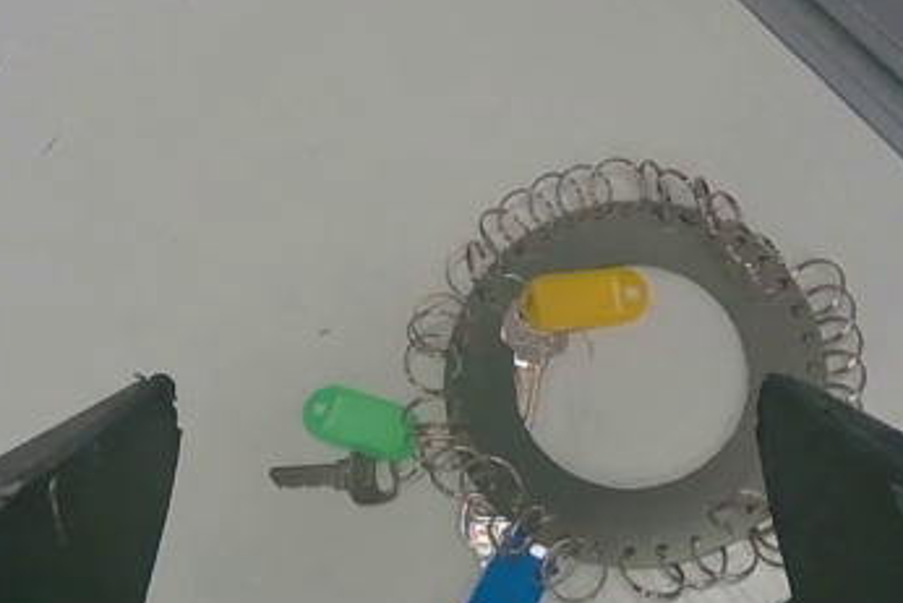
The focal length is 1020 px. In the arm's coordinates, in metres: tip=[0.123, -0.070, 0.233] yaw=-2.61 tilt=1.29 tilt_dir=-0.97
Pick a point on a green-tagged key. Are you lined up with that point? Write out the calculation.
Green-tagged key: at (345, 418)
Going straight down, the gripper lands at: (602, 574)
Gap right in the image: about -0.095 m
Gap up in the image: about 0.059 m
Image right, in the arm's axes = (cos(yaw), sin(yaw)) = (cos(-2.61), sin(-2.61)) = (-0.862, -0.507)
Image up, in the arm's axes = (-sin(yaw), cos(yaw)) = (0.507, -0.862)
Move = gap right * image right + gap up * image up = -0.095 * (-0.862, -0.507) + 0.059 * (0.507, -0.862) = (0.112, -0.003) m
Target = tip + move = (0.123, -0.070) + (0.112, -0.003) = (0.235, -0.073) m
Length of the move = sqrt(0.112^2 + (-0.003)^2) = 0.112 m
Lined up (within 0.02 m)? 0.112 >= 0.02, so no
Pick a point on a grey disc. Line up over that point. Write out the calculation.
Grey disc: at (653, 525)
Going straight down, the gripper lands at: (602, 574)
Gap right in the image: about 0.019 m
Gap up in the image: about 0.016 m
Image right, in the arm's axes = (cos(yaw), sin(yaw)) = (cos(-2.61), sin(-2.61)) = (-0.862, -0.507)
Image up, in the arm's axes = (-sin(yaw), cos(yaw)) = (0.507, -0.862)
Move = gap right * image right + gap up * image up = 0.019 * (-0.862, -0.507) + 0.016 * (0.507, -0.862) = (-0.008, -0.023) m
Target = tip + move = (0.123, -0.070) + (-0.008, -0.023) = (0.115, -0.093) m
Length of the move = sqrt((-0.008)^2 + (-0.023)^2) = 0.024 m
Lined up before moving (within 0.02 m)? 0.024 >= 0.02, so no
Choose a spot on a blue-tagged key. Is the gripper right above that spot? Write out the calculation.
Blue-tagged key: at (507, 596)
Going straight down, the gripper lands at: (602, 574)
Gap right in the image: about -0.033 m
Gap up in the image: about -0.007 m
Image right, in the arm's axes = (cos(yaw), sin(yaw)) = (cos(-2.61), sin(-2.61)) = (-0.862, -0.507)
Image up, in the arm's axes = (-sin(yaw), cos(yaw)) = (0.507, -0.862)
Move = gap right * image right + gap up * image up = -0.033 * (-0.862, -0.507) + (-0.007) * (0.507, -0.862) = (0.025, 0.023) m
Target = tip + move = (0.123, -0.070) + (0.025, 0.023) = (0.148, -0.047) m
Length of the move = sqrt(0.025^2 + 0.023^2) = 0.034 m
Lined up (within 0.02 m)? 0.034 >= 0.02, so no
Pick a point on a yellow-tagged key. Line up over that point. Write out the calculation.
Yellow-tagged key: at (601, 296)
Going straight down, the gripper lands at: (602, 574)
Gap right in the image: about 0.004 m
Gap up in the image: about 0.102 m
Image right, in the arm's axes = (cos(yaw), sin(yaw)) = (cos(-2.61), sin(-2.61)) = (-0.862, -0.507)
Image up, in the arm's axes = (-sin(yaw), cos(yaw)) = (0.507, -0.862)
Move = gap right * image right + gap up * image up = 0.004 * (-0.862, -0.507) + 0.102 * (0.507, -0.862) = (0.048, -0.090) m
Target = tip + move = (0.123, -0.070) + (0.048, -0.090) = (0.171, -0.160) m
Length of the move = sqrt(0.048^2 + (-0.090)^2) = 0.102 m
Lined up before moving (within 0.02 m)? 0.102 >= 0.02, so no
